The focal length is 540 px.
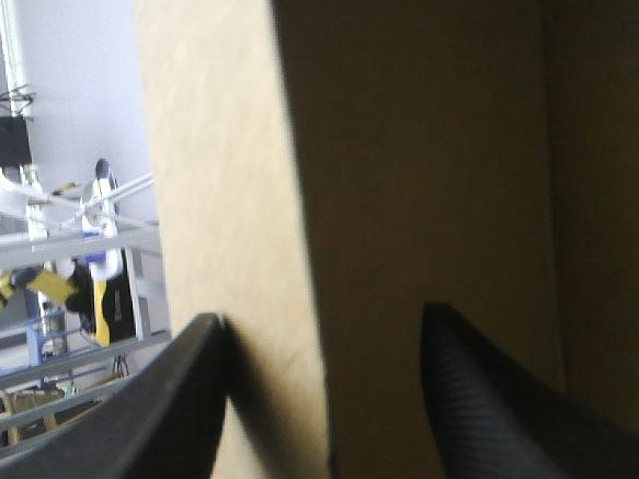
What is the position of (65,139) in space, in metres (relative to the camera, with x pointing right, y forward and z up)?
(-1.886, 4.016, 0.744)

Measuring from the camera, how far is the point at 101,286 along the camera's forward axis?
2829 millimetres

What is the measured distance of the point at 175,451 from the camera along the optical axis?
0.08 meters

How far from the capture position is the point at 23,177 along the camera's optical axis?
189.74 inches

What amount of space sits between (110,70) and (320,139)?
3417 millimetres

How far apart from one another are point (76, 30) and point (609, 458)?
4.07 meters

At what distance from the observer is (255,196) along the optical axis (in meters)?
0.10

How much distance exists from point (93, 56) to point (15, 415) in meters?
2.11

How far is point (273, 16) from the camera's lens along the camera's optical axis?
0.09 metres

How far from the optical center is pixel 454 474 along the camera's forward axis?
102 millimetres

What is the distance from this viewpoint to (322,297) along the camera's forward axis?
94 mm

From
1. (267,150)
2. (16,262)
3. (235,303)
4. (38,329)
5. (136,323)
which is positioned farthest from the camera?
(38,329)

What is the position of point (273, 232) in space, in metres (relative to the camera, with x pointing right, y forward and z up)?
(-0.008, 0.098, 0.001)

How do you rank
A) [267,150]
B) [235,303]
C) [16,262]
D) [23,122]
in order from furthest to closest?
[23,122] → [16,262] → [235,303] → [267,150]

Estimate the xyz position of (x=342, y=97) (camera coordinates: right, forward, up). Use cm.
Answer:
(0.4, 9.8, 2.6)

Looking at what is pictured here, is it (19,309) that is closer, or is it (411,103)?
(411,103)

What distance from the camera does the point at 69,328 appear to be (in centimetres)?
369.5

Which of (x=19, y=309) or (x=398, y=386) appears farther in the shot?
(x=19, y=309)

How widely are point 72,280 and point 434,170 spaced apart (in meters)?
3.41

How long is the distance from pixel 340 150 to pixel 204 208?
4.4 cm

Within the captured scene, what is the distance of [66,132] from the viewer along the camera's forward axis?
3.97 meters

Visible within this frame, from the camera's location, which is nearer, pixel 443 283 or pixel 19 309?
pixel 443 283

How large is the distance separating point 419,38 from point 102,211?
2326 millimetres
